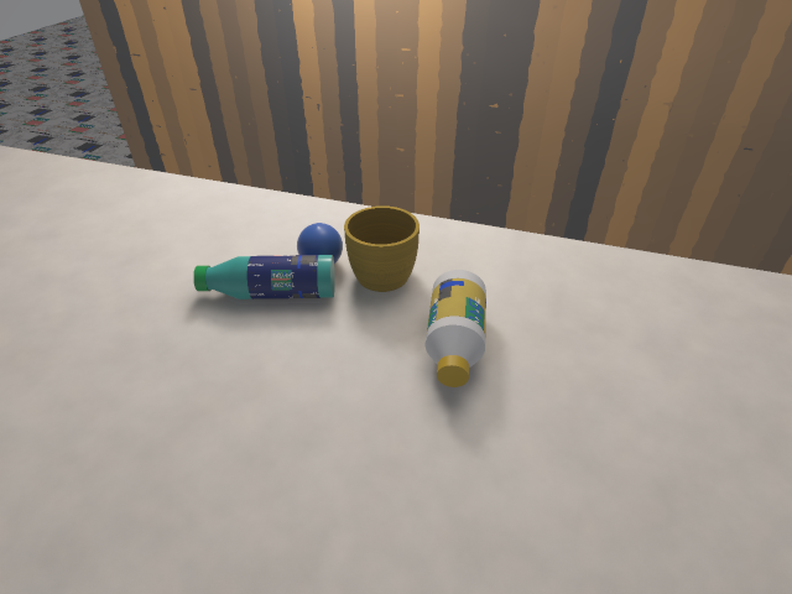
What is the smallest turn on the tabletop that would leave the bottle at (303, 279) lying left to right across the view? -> 2 deg
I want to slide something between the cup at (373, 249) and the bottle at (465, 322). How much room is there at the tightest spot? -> 4.3cm
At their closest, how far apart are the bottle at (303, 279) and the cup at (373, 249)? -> 1.7cm
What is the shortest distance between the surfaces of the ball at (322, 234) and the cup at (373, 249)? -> 1.2cm
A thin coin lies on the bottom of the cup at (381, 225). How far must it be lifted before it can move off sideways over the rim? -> 7.0cm
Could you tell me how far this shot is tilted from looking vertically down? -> 50 deg
